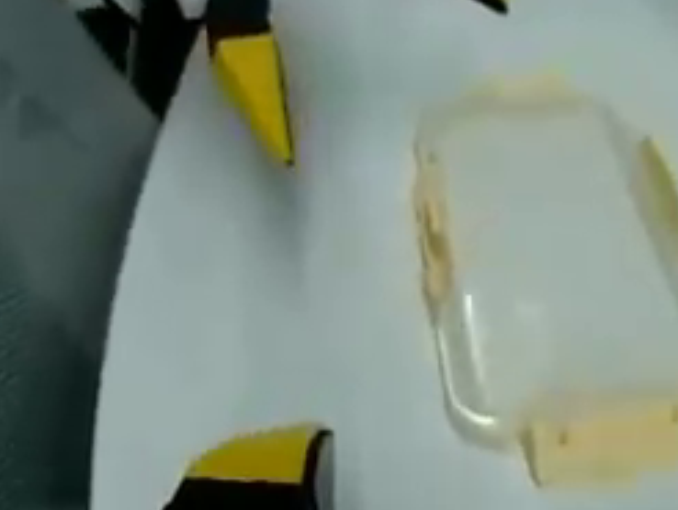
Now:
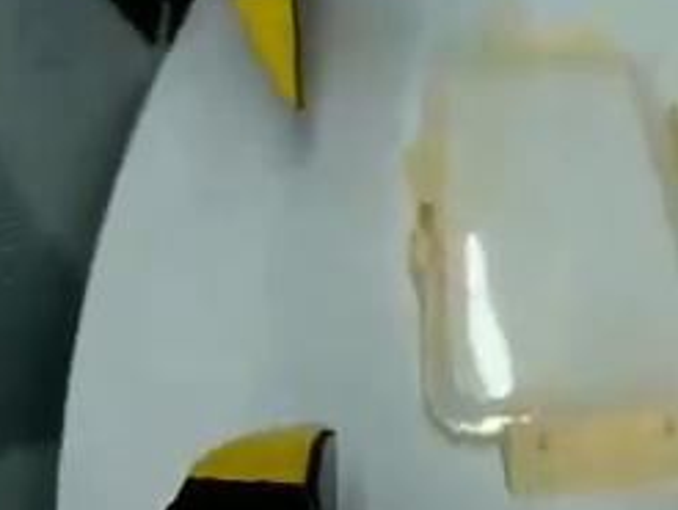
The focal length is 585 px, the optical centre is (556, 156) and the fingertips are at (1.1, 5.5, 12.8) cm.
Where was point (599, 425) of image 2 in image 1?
[614, 419]
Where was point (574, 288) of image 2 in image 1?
[571, 299]
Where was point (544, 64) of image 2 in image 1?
[522, 109]
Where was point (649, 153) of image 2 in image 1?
[625, 179]
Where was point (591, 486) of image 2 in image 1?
[610, 476]
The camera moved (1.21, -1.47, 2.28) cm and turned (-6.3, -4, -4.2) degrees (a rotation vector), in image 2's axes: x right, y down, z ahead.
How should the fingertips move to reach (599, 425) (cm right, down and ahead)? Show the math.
In image 1: (614, 419)
Lens distortion: large, but it has little effect on this depth
Corrected for the turn = (614, 419) rotated by (6.3, 4, 4.2) degrees = (636, 352)
Parallax in y = 352 − 425 = -73 px
Pixels from centre = 352 − 156 = 196 px
Depth = (focal length × move down − pixels from centre × move ahead) ÷ parallax = (585 × (-1.47) − 196 × 2.28) ÷ (-73) = (-859.95 − 446.88) ÷ (-73) = -1306.83 ÷ (-73) = 17.9 cm
Right of the camera ≈ 1.4 cm
Down from the camera ≈ 8.9 cm
From the fingertips = (right, down, depth) − fingertips = (1.4, 8.9, 17.9) − (1.1, 5.5, 12.8) = (0.3, 3.4, 5.1) cm
Between the fingers? no
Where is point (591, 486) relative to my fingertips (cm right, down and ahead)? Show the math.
In image 1: (610, 476)
Lens distortion: large, but it has little effect on this depth
Corrected for the turn = (610, 476) rotated by (6.3, 4, 4.2) degrees = (627, 403)
Parallax in y = 403 − 486 = -83 px
Pixels from centre = 403 − 156 = 247 px
Depth = (focal length × move down − pixels from centre × move ahead) ÷ parallax = (585 × (-1.47) − 247 × 2.28) ÷ (-83) = (-859.95 − 563.16) ÷ (-83) = -1423.11 ÷ (-83) = 17.1 cm
Right of the camera ≈ 1.1 cm
Down from the camera ≈ 10.9 cm
From the fingertips = (right, down, depth) − fingertips = (1.1, 10.9, 17.1) − (1.1, 5.5, 12.8) = (0.0, 5.4, 4.3) cm
Between the fingers? no
